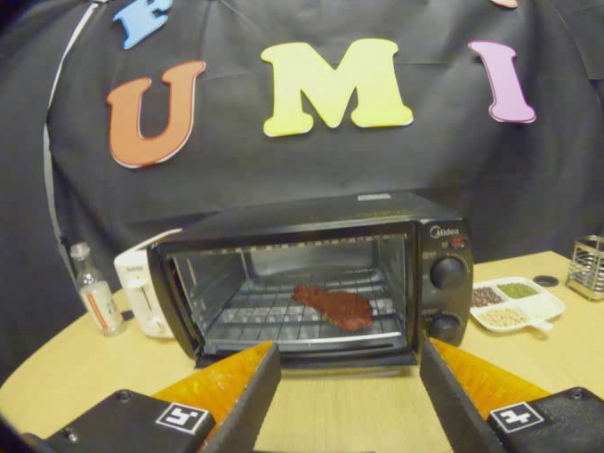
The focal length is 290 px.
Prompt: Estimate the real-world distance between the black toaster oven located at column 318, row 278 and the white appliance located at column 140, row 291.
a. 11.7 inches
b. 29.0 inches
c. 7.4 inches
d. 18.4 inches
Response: a

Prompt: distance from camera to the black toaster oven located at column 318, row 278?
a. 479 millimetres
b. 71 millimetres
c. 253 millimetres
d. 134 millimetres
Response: a

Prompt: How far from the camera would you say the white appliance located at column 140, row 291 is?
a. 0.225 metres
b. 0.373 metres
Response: b

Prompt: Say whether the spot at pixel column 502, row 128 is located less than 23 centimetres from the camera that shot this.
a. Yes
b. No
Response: b

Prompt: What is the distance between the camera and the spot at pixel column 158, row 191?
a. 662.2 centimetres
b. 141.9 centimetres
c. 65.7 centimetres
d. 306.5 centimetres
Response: c

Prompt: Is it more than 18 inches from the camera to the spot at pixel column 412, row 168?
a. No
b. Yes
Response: b

